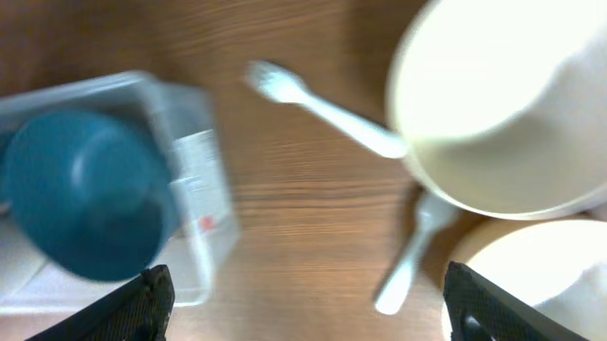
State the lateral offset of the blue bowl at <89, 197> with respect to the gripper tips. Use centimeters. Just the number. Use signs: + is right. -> -24
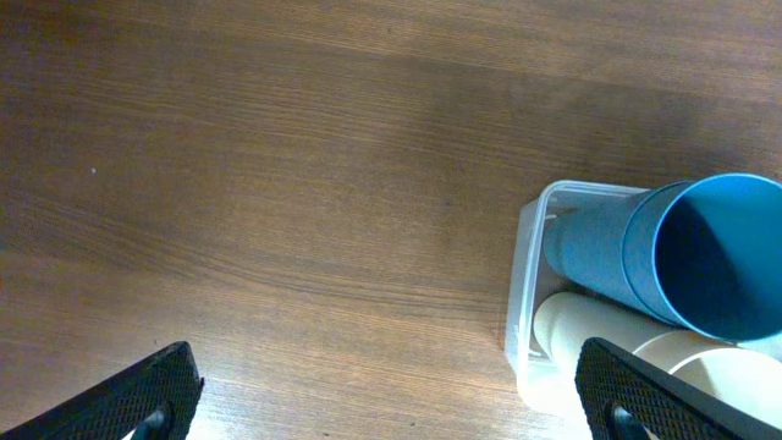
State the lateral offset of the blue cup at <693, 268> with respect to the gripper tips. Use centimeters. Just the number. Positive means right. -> 20
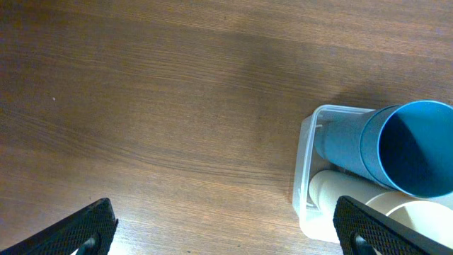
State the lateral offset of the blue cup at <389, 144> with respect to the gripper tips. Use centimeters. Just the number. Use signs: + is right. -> 21
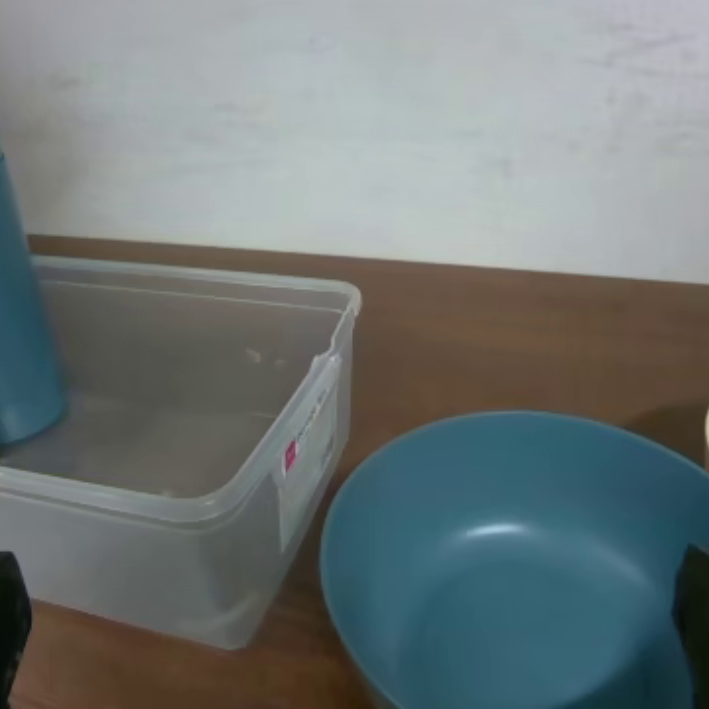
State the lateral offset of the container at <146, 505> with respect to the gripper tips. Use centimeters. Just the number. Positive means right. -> -7
